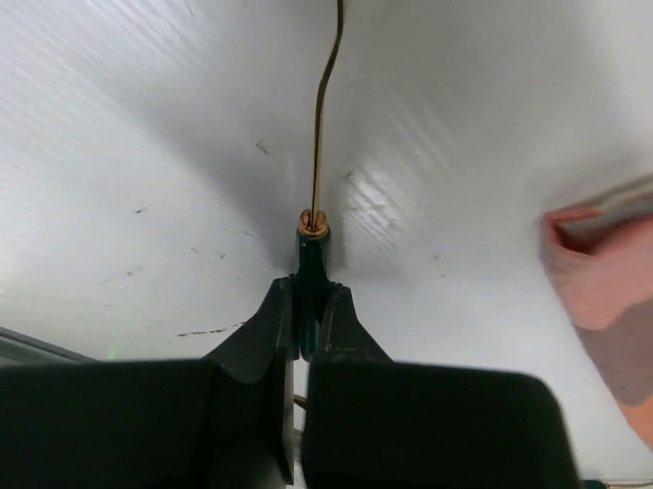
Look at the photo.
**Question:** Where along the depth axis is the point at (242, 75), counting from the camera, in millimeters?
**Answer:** 98 millimeters.

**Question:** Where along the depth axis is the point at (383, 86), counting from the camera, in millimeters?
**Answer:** 101 millimeters.

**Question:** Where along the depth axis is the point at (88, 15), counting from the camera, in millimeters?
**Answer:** 87 millimeters.

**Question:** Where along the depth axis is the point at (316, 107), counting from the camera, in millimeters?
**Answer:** 105 millimeters.

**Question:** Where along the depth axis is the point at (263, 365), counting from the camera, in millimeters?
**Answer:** 75 millimeters.

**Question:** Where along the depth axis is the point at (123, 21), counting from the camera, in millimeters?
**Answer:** 88 millimeters.

